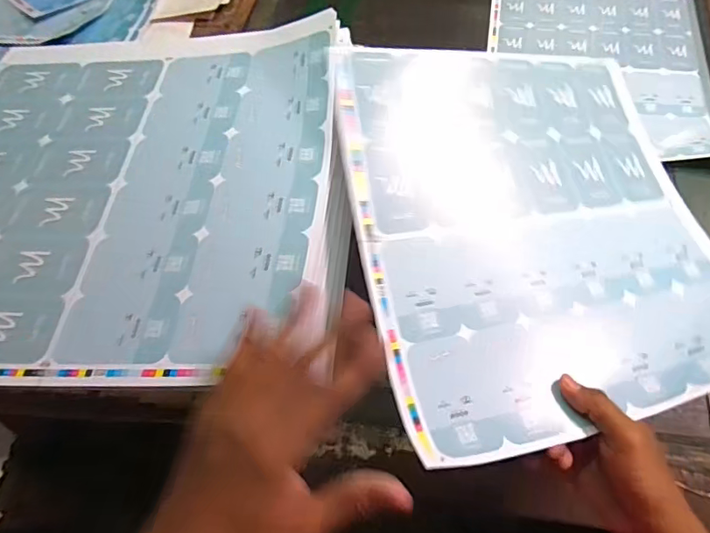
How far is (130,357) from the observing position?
419 millimetres

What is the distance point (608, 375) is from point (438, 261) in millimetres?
172

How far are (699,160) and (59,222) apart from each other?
78.4 centimetres

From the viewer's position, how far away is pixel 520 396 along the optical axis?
400mm

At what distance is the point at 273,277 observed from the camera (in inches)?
16.50

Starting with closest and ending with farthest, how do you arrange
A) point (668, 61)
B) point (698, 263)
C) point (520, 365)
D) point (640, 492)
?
point (640, 492), point (520, 365), point (698, 263), point (668, 61)

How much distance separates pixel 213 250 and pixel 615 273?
36.7 cm

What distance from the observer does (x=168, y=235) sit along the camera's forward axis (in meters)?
0.457

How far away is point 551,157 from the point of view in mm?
514

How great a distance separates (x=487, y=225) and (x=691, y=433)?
34.9 cm

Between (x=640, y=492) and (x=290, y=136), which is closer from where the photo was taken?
(x=640, y=492)

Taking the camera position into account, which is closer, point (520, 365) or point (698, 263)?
point (520, 365)

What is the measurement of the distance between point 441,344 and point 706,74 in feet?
2.295

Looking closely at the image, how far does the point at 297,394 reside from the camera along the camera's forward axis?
0.323 m

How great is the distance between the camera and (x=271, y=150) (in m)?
0.477

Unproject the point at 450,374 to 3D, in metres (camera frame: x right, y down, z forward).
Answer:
(0.078, 0.085, 0.408)

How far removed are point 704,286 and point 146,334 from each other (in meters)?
0.495

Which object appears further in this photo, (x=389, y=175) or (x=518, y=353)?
(x=389, y=175)

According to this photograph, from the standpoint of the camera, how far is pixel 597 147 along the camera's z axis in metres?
0.527

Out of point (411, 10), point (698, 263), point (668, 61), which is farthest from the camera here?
point (411, 10)

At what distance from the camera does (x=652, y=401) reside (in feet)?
1.286

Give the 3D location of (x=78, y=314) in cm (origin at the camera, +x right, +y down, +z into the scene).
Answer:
(-21.8, 3.6, 44.8)

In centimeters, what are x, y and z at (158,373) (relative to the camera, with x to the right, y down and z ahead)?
(-14.0, 7.7, 40.6)
